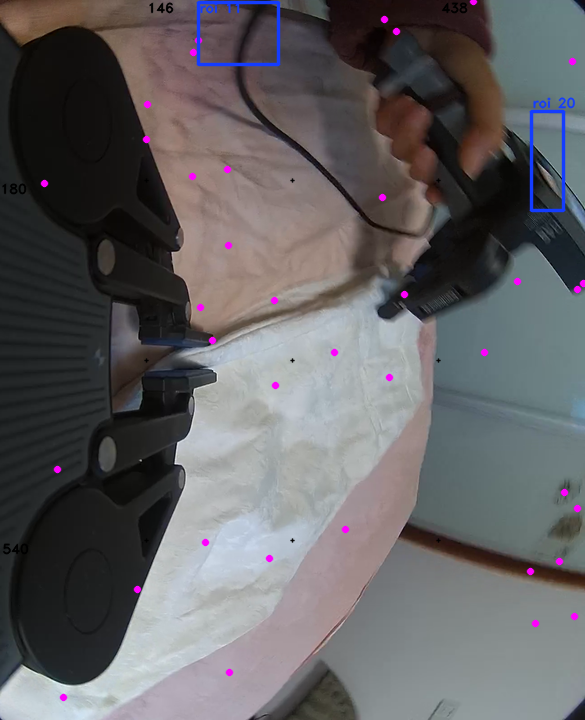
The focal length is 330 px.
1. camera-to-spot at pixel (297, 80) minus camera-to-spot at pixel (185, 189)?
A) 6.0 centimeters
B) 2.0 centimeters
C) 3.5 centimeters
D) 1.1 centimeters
C
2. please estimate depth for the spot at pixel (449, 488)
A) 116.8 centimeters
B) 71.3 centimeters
A
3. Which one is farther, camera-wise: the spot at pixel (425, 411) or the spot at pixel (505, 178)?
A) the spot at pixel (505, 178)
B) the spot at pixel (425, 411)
B
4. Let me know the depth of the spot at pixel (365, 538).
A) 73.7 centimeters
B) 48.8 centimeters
B
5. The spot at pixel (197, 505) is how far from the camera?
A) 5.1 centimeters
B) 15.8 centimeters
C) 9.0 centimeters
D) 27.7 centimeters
B
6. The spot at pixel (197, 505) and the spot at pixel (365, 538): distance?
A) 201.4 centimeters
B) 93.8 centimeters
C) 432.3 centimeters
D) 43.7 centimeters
D
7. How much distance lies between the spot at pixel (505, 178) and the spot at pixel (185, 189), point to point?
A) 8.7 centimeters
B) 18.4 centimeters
B
